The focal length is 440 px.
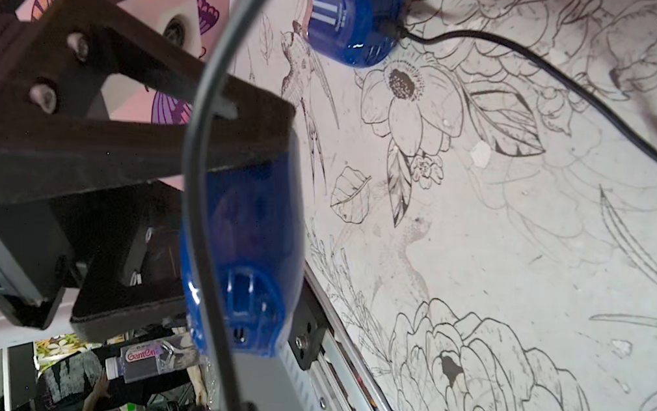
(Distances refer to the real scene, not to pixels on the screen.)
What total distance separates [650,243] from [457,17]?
12.1 cm

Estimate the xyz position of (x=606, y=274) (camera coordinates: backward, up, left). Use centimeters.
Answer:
(-19.8, -2.3, -10.0)

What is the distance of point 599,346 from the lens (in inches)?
8.03

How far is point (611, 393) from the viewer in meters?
0.20

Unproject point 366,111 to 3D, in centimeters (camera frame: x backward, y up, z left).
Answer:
(-31.0, 6.0, -2.2)

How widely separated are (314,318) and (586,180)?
9.76 inches

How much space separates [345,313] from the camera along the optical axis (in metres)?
0.37

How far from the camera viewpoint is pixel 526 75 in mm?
212

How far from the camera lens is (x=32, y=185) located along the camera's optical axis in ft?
0.29

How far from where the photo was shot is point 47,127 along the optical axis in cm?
8.6

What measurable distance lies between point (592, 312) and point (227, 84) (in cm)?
16.9

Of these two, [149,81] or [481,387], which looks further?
[481,387]

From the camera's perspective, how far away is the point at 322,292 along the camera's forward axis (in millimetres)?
396

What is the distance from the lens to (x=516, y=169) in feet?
0.73

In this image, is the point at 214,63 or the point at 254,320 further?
the point at 254,320

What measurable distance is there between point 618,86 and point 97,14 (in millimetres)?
180

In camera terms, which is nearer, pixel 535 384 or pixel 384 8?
pixel 535 384

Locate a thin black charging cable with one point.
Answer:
(196,176)
